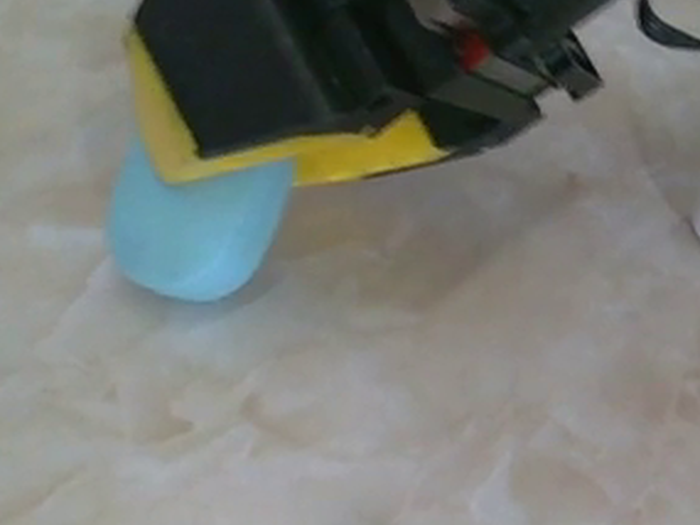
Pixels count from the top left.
I'd like to know how much farther the surface at (65,153) is than the surface at (114,425) from where the camera is. (in cm) Number only.
=> 7.0
Let me check the distance from the blue case at pixel (200,229) to the surface at (502,506). (in cm) Number only.
=> 10.3
Checking: how far is the blue case at pixel (200,229) from my camera right now? (in cm) Number only.
=> 25.0
The surface at (119,489) is how far from the surface at (490,513)? (in cm) Number only.
=> 8.9
